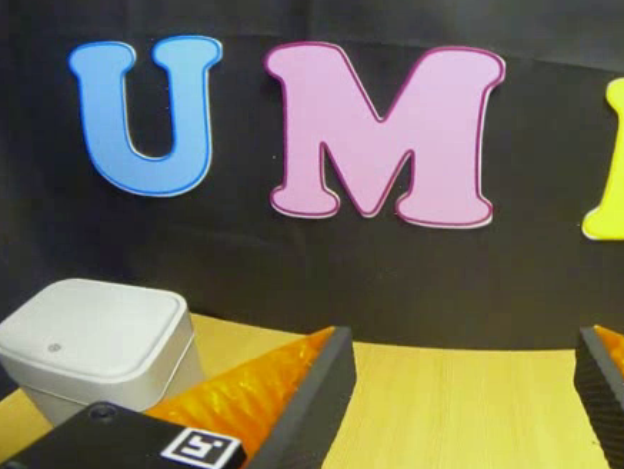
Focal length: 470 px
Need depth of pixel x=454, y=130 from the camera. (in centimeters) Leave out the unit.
63.0
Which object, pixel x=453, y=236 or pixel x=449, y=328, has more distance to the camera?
pixel x=449, y=328
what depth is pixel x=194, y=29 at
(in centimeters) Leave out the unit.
69.1
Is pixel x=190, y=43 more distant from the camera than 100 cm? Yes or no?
no
